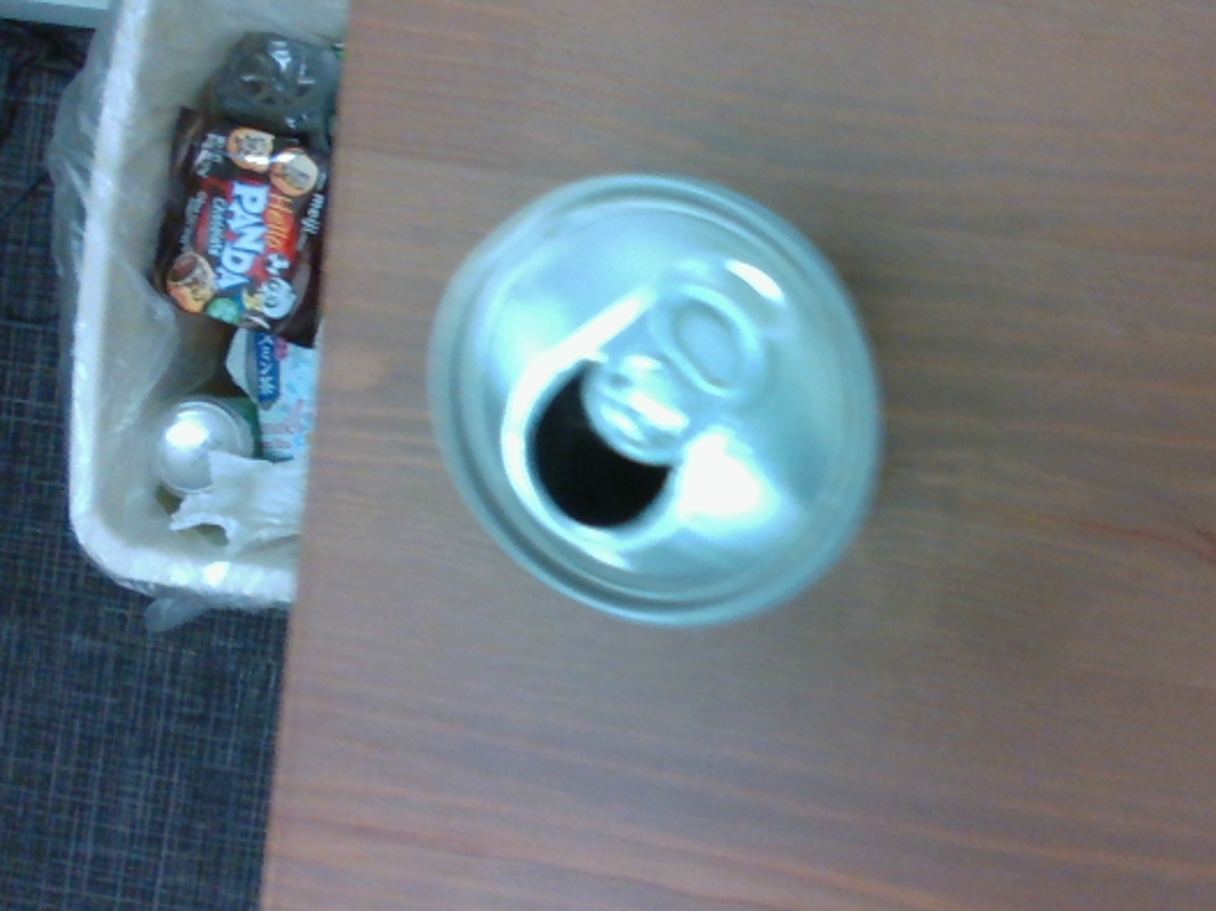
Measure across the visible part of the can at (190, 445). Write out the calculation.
True size ≈ 5.5 cm
Endpoints: (156, 463), (249, 416)
Apparent size = √((249 − 156)² + (463 − 416)²) = 104 px
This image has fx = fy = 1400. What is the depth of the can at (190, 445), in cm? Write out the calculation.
Distance from the camera = focal length × true size / apparent size = 1400 × 5.5 / 104 = 74.0 cm
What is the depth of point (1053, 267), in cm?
30.7
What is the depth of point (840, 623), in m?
0.311
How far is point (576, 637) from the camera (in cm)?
31.5
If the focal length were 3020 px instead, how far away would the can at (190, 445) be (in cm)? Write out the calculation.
Distance from the camera = focal length × true size / apparent size = 3020 × 5.5 / 104 = 159.7 cm
